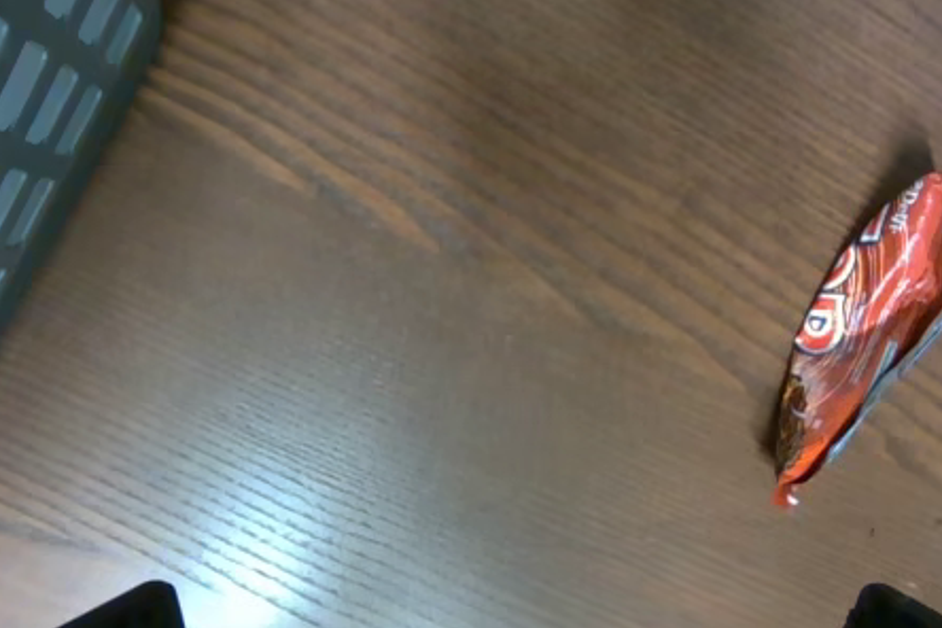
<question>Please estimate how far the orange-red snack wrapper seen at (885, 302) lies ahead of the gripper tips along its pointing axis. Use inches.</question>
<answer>9.0in.</answer>
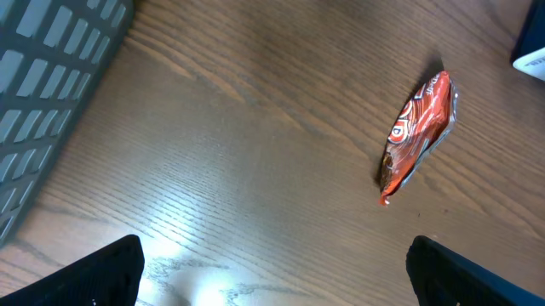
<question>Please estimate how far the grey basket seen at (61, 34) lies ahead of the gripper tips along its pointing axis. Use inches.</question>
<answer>5.0in.</answer>
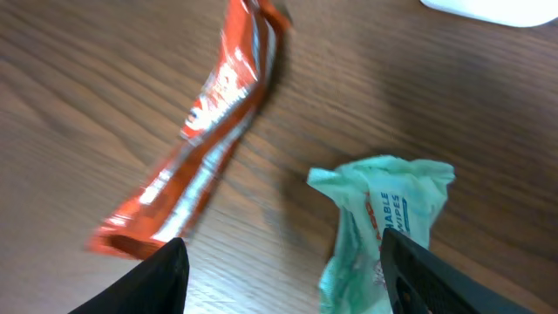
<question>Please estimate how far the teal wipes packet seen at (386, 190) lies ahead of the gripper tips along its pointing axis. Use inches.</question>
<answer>1.6in.</answer>
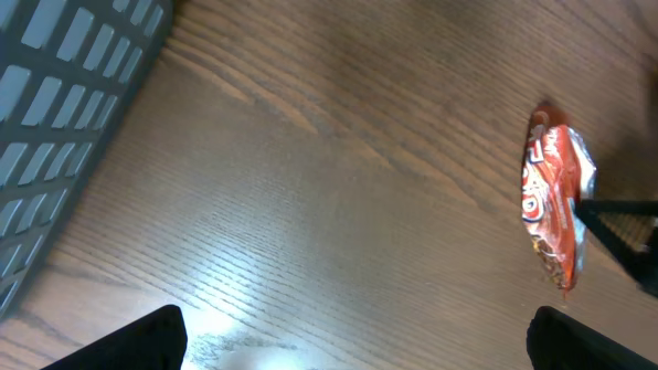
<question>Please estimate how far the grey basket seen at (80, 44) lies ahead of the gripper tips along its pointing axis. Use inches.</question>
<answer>5.0in.</answer>
